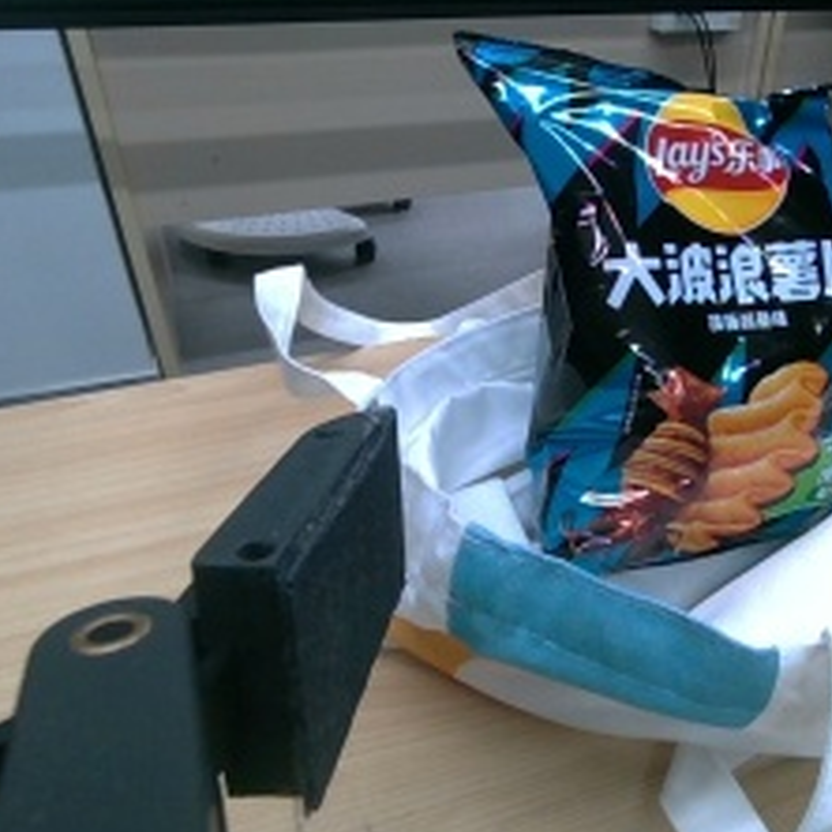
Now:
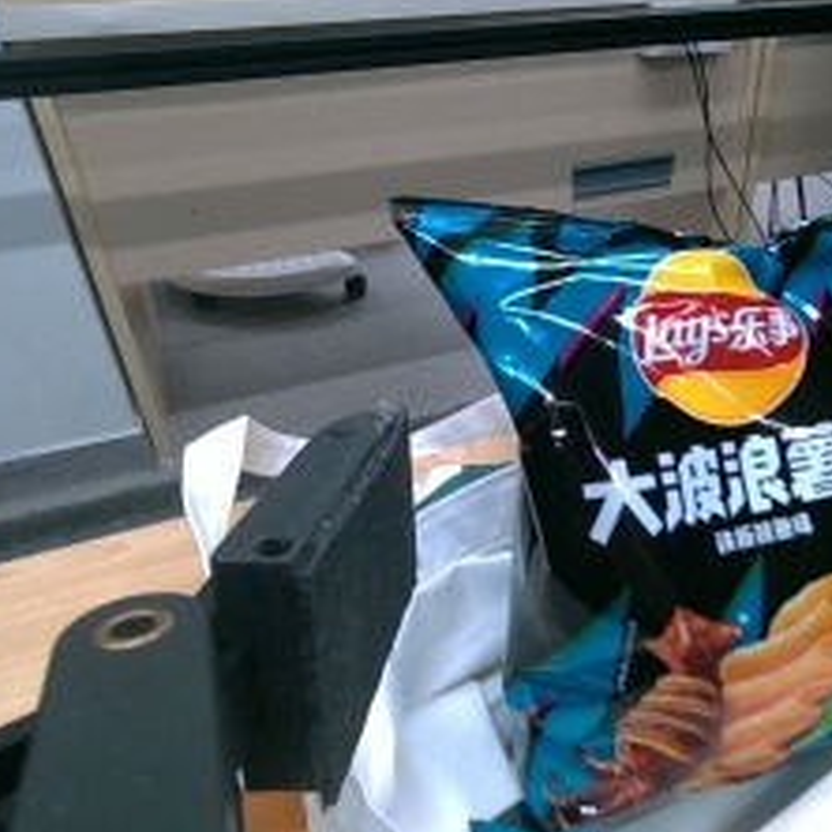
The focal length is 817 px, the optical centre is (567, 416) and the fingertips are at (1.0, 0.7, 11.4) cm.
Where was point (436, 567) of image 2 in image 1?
[466, 385]
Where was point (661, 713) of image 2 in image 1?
[658, 455]
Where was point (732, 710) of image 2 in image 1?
[717, 459]
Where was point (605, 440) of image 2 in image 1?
[622, 224]
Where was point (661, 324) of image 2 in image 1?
[670, 145]
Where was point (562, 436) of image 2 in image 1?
[589, 214]
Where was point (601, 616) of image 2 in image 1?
[613, 370]
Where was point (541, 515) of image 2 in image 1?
[567, 286]
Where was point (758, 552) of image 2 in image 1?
[742, 335]
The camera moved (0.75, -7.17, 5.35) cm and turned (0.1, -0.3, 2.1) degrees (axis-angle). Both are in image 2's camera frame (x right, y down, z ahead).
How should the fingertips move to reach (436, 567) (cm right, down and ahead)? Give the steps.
Same point in image 1: (466, 385)
Lens distortion: small
Corrected for the turn = (466, 385) rotated by (-0.1, 0.3, -2.1) degrees = (469, 390)
Parallax in y = 390 - 567 = -177 px
Pixels from centre = 390 - 416 = -26 px
Depth = (focal length · move down - pixels from centre · move ahead) / parallax = (817 · (-7.17) - (-26) · 5.35) / (-177) = (-5857.89 - (-139.1)) / (-177) = -5718.79 / (-177) = 32.3 cm
Right of the camera = (x - centre x) · depth / focal length = (436 - 567) · 32.3 / 817 = -5.2 cm
Down from the camera = (y - centre y) · depth / focal length = (567 - 416) · 32.3 / 817 = 6.0 cm
From the fingertips = (right, down, depth) - fingertips = (-5.2, 6.0, 32.3) - (1.0, 0.7, 11.4) = (-6.2, 5.3, 20.9) cm
Would the fingertips close on that exact spot? no
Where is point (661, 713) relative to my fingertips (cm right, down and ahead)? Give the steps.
Same point in image 1: (658, 455)
Lens distortion: small
Corrected for the turn = (658, 455) rotated by (-0.1, 0.3, -2.1) degrees = (664, 453)
Parallax in y = 453 - 713 = -260 px
Pixels from centre = 453 - 416 = 37 px
Depth = (focal length · move down - pixels from centre · move ahead) / parallax = (817 · (-7.17) - 37 · 5.35) / (-260) = (-5857.89 - 197.95) / (-260) = -6055.84 / (-260) = 23.3 cm
Right of the camera = (x - centre x) · depth / focal length = (661 - 567) · 23.3 / 817 = 2.7 cm
Down from the camera = (y - centre y) · depth / focal length = (713 - 416) · 23.3 / 817 = 8.5 cm
From the fingertips = (right, down, depth) - fingertips = (2.7, 8.5, 23.3) - (1.0, 0.7, 11.4) = (1.7, 7.8, 11.9) cm
Would the fingertips close on that exact spot? no
